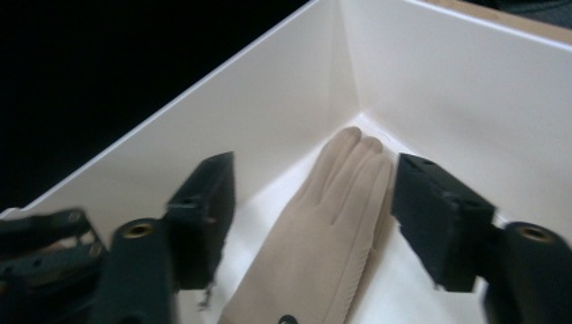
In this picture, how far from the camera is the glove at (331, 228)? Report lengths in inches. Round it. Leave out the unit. 9
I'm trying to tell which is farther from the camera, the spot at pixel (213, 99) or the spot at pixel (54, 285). spot at pixel (213, 99)
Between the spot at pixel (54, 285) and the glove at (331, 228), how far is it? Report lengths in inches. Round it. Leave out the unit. 7
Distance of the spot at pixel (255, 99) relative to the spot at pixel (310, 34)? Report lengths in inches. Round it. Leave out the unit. 3
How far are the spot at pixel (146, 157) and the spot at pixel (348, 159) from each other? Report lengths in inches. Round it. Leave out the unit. 6
